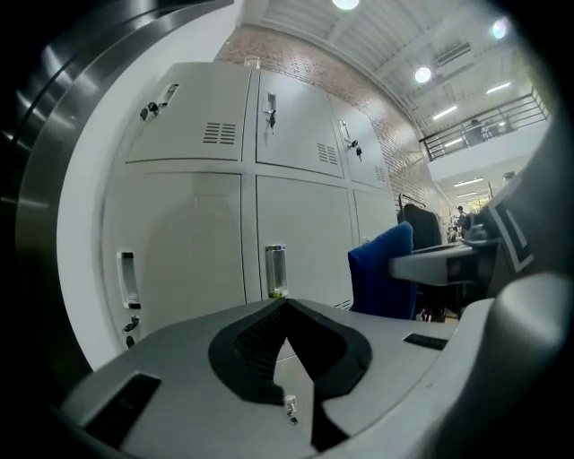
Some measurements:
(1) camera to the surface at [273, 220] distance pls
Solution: Its depth is about 0.272 m.
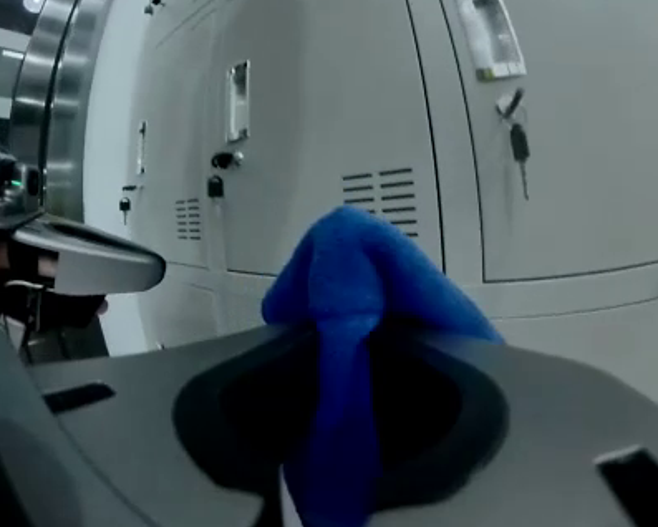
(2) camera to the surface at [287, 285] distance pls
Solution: Its depth is about 0.107 m.
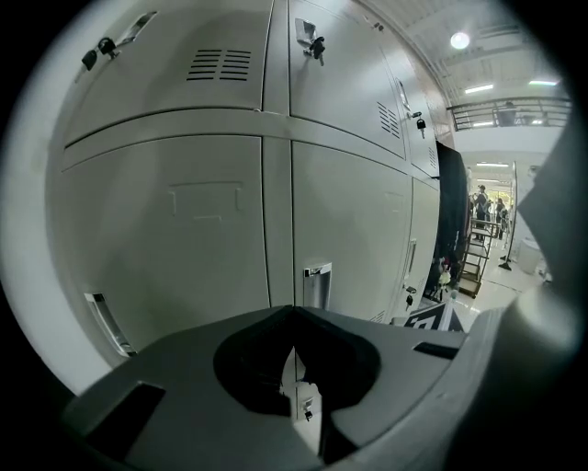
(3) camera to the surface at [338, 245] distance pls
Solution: Its depth is about 0.183 m.
